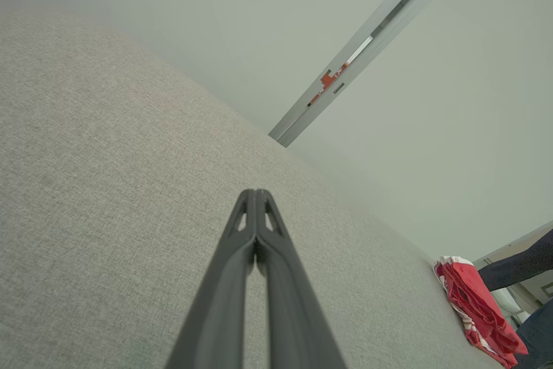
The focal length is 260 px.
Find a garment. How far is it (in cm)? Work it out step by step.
Position in the image: (490, 334)
Edges: (463, 321), (495, 300)
Size in the image = √((495 − 463)² + (321 − 300)²) = 38 px
Real size ≈ 7.2 cm
Distance from the camera = focal length × real size ÷ size in the image = 260 × 7.2 ÷ 38 = 49.3 cm
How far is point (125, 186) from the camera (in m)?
0.222
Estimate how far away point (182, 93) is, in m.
0.390
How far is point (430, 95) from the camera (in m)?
0.707
